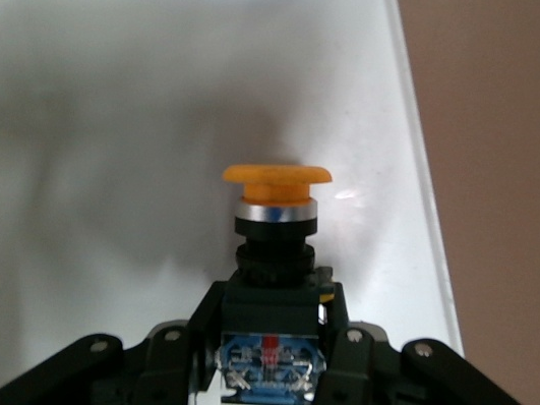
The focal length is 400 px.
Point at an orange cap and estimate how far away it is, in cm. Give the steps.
Pixel: (280, 185)
Edge pixels: (277, 165), (277, 205)
Span in the image = 205 − 165 = 40 px
True span ≈ 1.4 cm
Distance = focal length × true span ÷ span in the image = 400 × 1.4 ÷ 40 = 14.0 cm
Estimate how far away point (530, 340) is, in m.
0.20
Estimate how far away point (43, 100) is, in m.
0.18
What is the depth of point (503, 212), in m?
0.20
